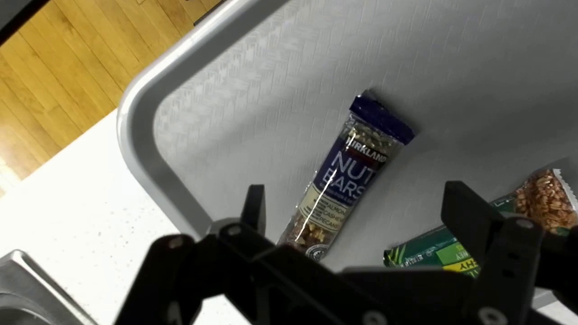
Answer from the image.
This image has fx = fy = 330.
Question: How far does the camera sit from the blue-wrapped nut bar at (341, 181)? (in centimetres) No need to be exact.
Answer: 23

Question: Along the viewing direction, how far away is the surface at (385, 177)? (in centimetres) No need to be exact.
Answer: 25

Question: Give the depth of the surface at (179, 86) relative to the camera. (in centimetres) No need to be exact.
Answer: 24

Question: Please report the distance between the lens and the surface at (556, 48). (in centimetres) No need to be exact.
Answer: 21

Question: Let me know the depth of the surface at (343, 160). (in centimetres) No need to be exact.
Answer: 23

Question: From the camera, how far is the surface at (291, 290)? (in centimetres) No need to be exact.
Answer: 8

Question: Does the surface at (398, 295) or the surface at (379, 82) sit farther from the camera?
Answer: surface at (379, 82)

